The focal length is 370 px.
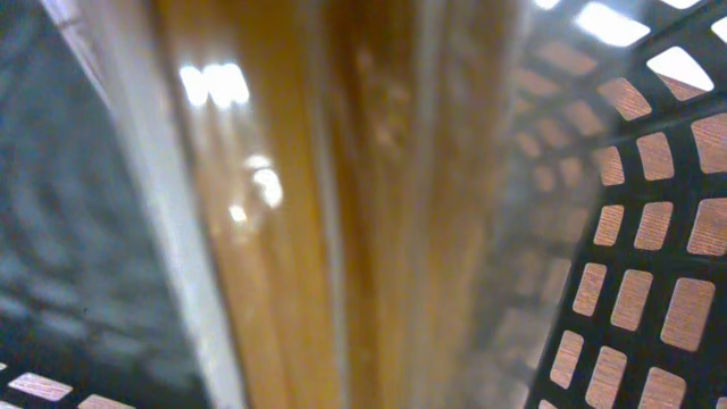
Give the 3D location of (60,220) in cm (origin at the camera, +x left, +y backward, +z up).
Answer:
(18.2, -22.2, -1.1)

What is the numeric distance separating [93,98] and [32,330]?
0.472 ft

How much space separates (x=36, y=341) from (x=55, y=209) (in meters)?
0.079

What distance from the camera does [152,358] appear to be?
223 millimetres

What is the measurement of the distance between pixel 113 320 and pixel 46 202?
0.271 feet

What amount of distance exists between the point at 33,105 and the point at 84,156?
0.148 feet

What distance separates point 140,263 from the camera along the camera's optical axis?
224mm

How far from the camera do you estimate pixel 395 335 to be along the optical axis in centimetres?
23.7

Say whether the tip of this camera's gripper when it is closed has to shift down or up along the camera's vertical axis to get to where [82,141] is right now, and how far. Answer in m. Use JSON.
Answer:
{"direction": "up", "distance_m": 0.073}

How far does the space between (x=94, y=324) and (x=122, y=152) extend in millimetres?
105

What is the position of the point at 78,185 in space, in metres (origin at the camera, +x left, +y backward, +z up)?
(0.172, -0.224, 0.011)

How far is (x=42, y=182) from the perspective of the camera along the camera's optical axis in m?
0.222

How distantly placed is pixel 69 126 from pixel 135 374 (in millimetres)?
157

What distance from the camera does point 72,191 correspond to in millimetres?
223

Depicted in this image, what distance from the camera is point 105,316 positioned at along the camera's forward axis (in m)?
0.222

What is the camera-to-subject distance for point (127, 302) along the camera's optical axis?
0.223 meters

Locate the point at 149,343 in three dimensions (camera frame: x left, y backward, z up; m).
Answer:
(0.129, -0.223, -0.086)

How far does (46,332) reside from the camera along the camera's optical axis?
0.218m

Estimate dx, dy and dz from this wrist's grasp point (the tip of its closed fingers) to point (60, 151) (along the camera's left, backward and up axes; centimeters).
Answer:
(18.4, -12.9, 6.7)

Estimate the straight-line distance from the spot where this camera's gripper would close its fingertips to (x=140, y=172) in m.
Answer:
0.196

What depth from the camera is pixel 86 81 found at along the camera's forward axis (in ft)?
0.741
